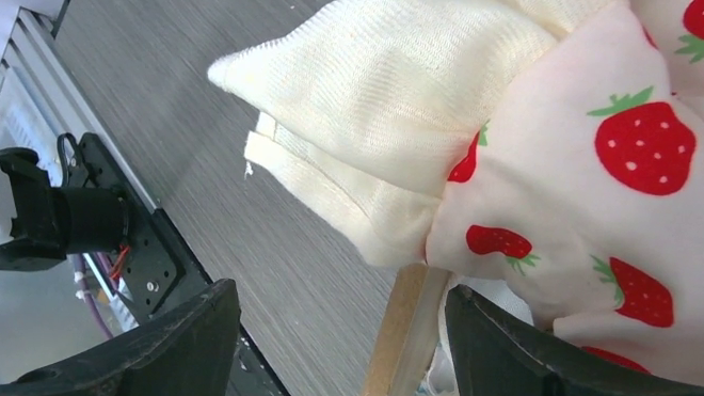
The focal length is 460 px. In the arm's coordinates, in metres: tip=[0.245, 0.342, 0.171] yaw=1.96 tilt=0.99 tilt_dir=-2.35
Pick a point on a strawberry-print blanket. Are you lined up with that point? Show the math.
Strawberry-print blanket: at (537, 128)
Where the gripper would land if it went straight down: (476, 266)
Error right in the image ~ 0.065 m
Error up in the image ~ 0.039 m
Image right, in the arm's axes = (cos(yaw), sin(yaw)) = (cos(1.96), sin(1.96)) = (-0.379, 0.925)
Image up, in the arm's axes = (-sin(yaw), cos(yaw)) = (-0.925, -0.379)
Move = error right * image right + error up * image up = 0.065 * (-0.379, 0.925) + 0.039 * (-0.925, -0.379) = (-0.061, 0.045) m
New position = tip + move = (0.245, 0.342) + (-0.061, 0.045) = (0.184, 0.387) m
Length of the move = sqrt((-0.061)**2 + 0.045**2) = 0.076 m
Lined up (within 0.02 m)? 0.076 >= 0.02, so no
